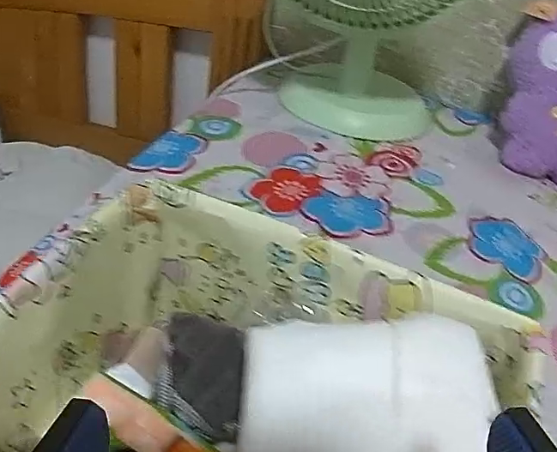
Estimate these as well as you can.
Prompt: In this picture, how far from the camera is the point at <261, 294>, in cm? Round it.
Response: 24 centimetres

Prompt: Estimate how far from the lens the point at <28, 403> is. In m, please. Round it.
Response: 0.19 metres

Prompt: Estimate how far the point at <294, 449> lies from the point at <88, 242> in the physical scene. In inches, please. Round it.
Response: 5 inches

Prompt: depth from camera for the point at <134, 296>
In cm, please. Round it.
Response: 25 centimetres

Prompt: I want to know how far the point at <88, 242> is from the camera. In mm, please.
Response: 211 millimetres

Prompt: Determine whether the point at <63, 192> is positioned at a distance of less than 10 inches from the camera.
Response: no

